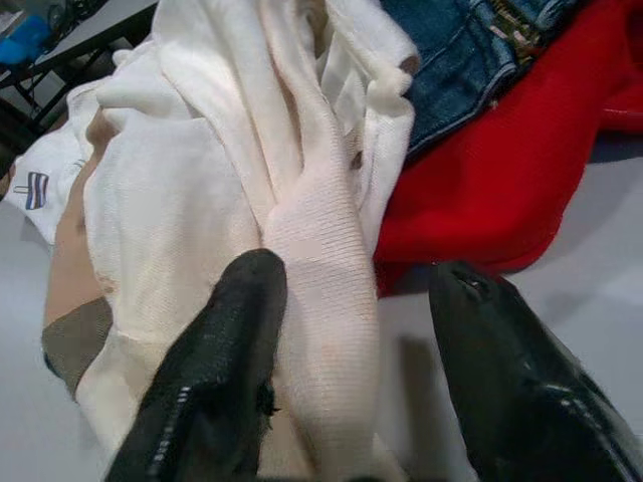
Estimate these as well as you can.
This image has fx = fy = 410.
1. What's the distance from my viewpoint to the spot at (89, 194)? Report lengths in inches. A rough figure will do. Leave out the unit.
6
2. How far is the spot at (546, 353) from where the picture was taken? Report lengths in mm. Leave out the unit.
64
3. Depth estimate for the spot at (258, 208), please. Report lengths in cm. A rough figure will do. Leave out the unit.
14
